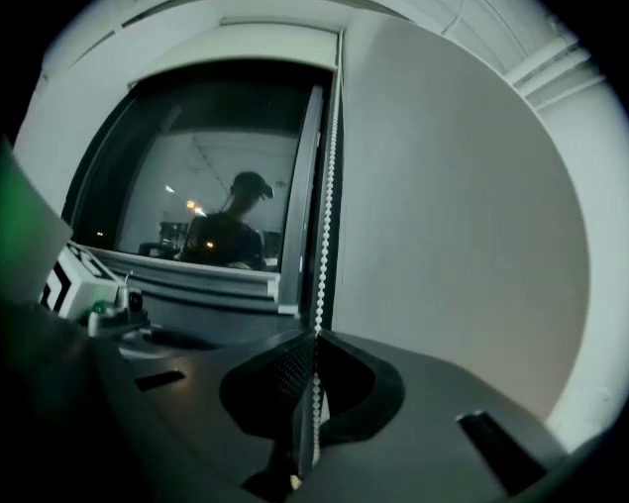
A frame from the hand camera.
(1) What's the range from the camera to the spot at (x=190, y=292)?
Solution: 21.0 cm
(2) The spot at (x=281, y=184) from the spot at (x=184, y=289), distance?
Solution: 25.5 cm
(3) How far away from the viewer does the spot at (x=292, y=262) sit?
Solution: 24.2 cm
(4) The spot at (x=292, y=262) from the spot at (x=311, y=235), distance?
Solution: 5.8 cm
(5) What's the range from the camera to the spot at (x=311, y=235)?
Solution: 25.6 cm
(6) Which is further into the scene, the spot at (x=299, y=150) or the spot at (x=184, y=289)?
Solution: The spot at (x=299, y=150)
